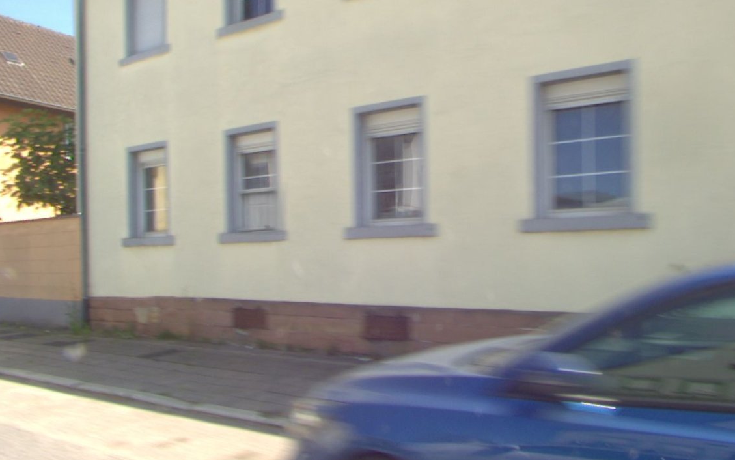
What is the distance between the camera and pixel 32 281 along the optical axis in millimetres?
13105

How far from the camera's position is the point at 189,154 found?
33.8 feet

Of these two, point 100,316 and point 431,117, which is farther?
point 100,316

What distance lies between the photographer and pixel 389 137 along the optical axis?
8339mm

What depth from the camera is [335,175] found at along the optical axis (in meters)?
8.53

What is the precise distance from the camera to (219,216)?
9872 millimetres

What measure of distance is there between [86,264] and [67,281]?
97 centimetres

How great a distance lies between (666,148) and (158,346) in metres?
7.33

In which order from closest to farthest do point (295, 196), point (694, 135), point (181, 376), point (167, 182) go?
point (694, 135), point (181, 376), point (295, 196), point (167, 182)

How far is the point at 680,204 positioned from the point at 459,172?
7.92ft

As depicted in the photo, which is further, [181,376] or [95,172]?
[95,172]

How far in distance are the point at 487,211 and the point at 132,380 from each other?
446 centimetres

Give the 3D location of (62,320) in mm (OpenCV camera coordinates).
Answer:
(-5786, 1671, 12362)

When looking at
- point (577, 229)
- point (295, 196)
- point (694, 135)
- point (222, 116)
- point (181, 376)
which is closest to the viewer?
point (694, 135)

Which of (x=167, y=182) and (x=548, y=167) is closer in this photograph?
(x=548, y=167)

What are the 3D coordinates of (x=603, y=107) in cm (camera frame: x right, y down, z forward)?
(250, -124, 672)

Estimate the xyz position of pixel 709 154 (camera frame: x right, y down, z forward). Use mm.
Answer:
(3215, -678, 5908)

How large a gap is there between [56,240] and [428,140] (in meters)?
8.36

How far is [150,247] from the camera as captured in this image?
428 inches

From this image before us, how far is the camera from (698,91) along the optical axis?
235 inches

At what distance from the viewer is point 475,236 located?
7299 millimetres

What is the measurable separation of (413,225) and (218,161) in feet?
11.5

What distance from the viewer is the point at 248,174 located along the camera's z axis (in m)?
10.1
